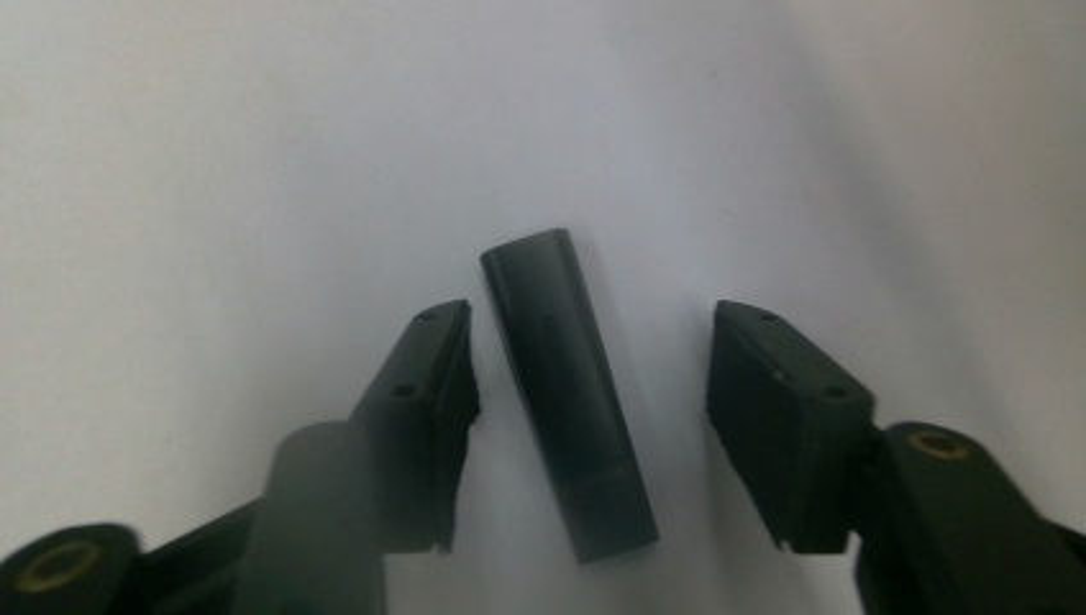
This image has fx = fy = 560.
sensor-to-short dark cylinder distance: 10.4 cm
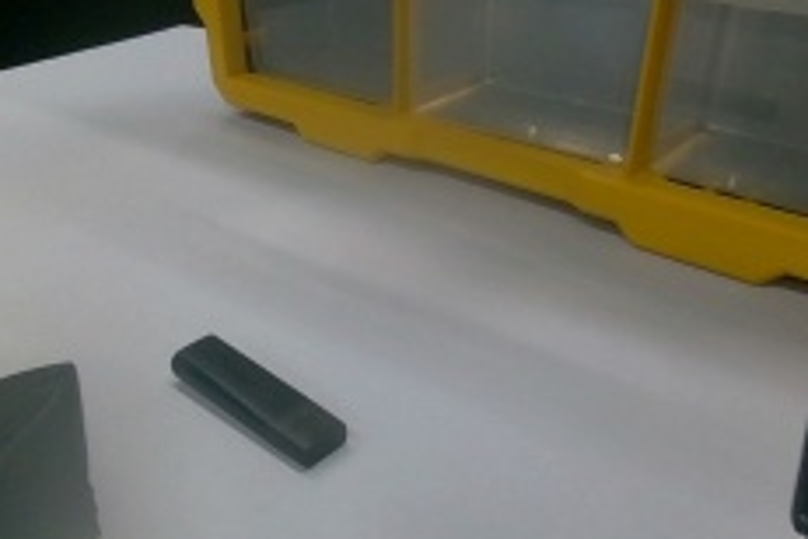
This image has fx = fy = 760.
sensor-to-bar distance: 21.6 cm
